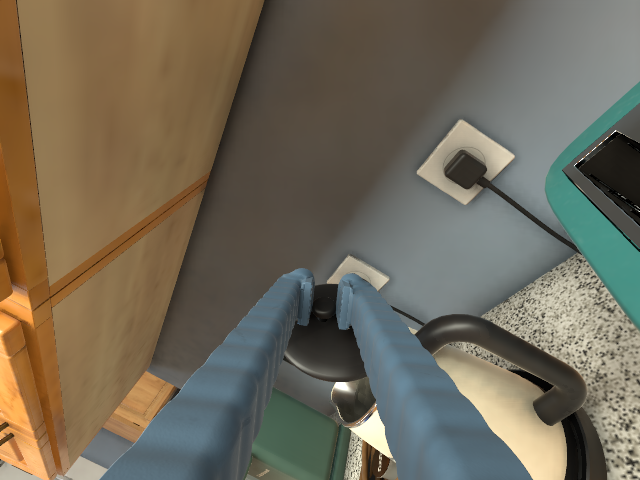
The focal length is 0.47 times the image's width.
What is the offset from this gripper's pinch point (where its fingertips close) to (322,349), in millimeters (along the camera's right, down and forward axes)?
(-3, 44, -19)

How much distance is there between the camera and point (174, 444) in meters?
0.072

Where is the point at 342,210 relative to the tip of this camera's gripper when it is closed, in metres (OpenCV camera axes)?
(0.031, -0.101, 0.194)

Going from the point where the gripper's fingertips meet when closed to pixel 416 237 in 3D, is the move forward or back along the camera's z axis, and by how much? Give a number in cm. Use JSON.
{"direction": "forward", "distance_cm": 18.8}

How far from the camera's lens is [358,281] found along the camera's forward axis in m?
0.287

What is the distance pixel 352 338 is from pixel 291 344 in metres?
0.057

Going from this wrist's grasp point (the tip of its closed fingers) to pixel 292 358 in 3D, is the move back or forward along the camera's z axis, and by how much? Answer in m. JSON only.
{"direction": "back", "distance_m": 0.023}

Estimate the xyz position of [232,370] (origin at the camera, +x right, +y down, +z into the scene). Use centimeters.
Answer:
(-3.0, 4.5, 10.8)

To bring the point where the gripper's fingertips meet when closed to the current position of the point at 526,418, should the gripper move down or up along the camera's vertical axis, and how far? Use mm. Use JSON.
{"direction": "down", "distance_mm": 114}

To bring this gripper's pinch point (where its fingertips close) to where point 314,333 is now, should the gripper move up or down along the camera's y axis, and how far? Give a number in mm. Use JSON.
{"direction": "down", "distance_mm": 33}

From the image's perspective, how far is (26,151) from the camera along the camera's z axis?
0.190m

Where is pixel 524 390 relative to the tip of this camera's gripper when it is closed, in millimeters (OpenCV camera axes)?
(206, 101, 22)

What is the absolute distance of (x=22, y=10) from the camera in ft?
0.486

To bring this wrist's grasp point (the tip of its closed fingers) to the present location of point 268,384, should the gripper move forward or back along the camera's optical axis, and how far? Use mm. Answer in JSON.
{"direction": "back", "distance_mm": 163}

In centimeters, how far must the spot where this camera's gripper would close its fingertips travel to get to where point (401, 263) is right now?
25.9

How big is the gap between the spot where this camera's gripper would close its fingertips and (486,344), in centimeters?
14.3

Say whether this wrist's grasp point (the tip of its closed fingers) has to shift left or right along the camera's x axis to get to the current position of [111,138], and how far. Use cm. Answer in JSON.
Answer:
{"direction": "left", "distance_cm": 17.5}

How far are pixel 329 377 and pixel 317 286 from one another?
0.355ft

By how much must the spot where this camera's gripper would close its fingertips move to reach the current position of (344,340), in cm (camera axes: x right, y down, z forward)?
(1.8, 3.8, -1.1)

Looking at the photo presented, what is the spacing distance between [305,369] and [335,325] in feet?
0.168
